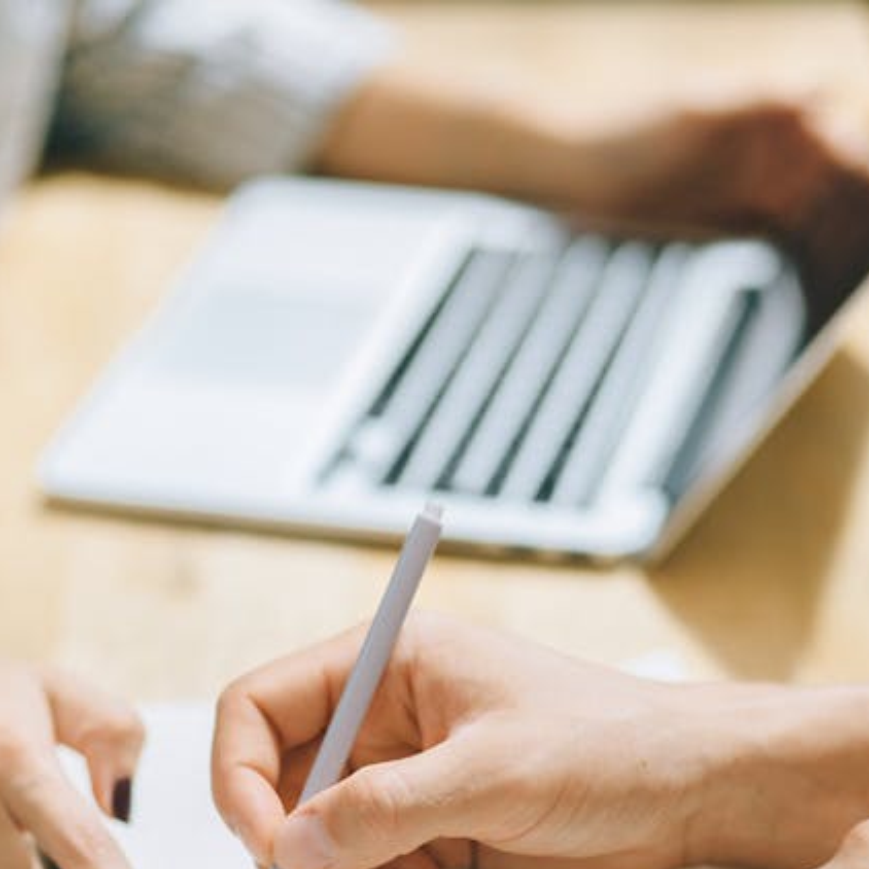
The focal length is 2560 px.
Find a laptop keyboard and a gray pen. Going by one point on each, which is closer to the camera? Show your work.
Laptop keyboard: pixel (561, 375), depth ≈ 84.8 cm
Gray pen: pixel (340, 732), depth ≈ 62.4 cm
Comparison: 62.4 < 84.8
Closer: gray pen
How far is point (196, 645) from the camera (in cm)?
74.5
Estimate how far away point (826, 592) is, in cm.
78.2
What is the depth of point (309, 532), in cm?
79.3
